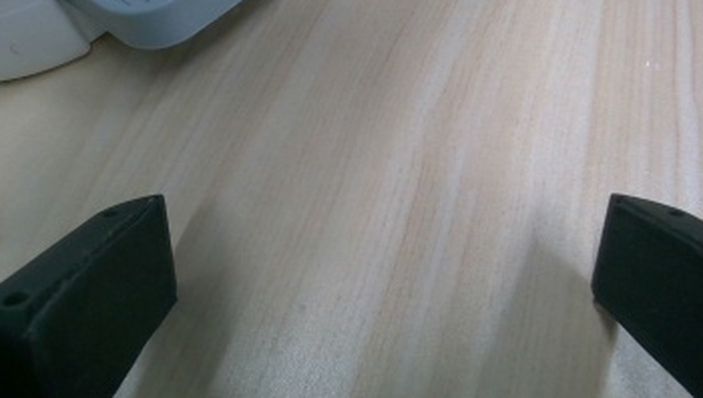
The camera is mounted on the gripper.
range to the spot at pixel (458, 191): 107 millimetres
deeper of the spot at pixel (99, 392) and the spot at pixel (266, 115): the spot at pixel (266, 115)
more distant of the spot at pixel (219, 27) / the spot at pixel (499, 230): the spot at pixel (219, 27)
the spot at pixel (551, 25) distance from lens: 133 millimetres
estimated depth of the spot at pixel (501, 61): 126 millimetres
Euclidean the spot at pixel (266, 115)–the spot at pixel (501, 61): 69 millimetres
